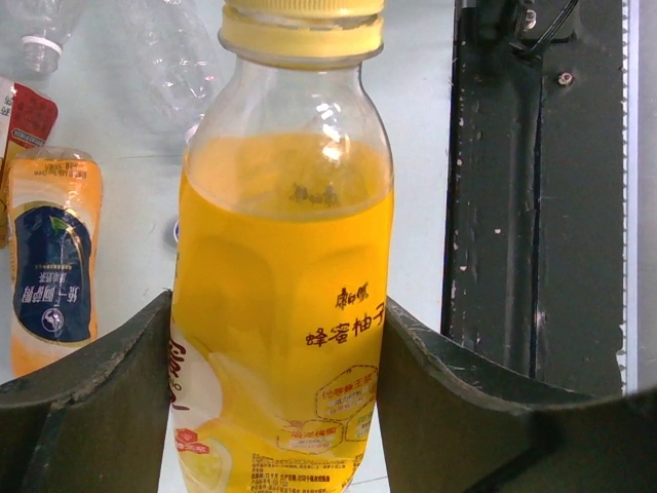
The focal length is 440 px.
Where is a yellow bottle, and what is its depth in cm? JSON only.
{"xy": [286, 190], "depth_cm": 8.6}
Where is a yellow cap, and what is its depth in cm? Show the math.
Position in the image: (310, 38)
Endpoints: (221, 29), (381, 29)
Size in the image = 381 - 221 = 160 px
Real size: about 2.8 cm
Depth = focal length * real size / size in the image = 440 * 2.8 / 160 = 7.7 cm
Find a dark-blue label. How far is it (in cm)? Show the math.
Position in the image: (53, 238)
Endpoints: (52, 206), (52, 340)
Size in the image = 340 - 206 = 134 px
Real size: about 10.2 cm
Depth = focal length * real size / size in the image = 440 * 10.2 / 134 = 33.5 cm
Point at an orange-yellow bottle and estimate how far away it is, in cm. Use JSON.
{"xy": [53, 180], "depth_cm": 34.5}
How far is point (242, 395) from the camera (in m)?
0.118
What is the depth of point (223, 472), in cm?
14.4
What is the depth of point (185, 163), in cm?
9.8
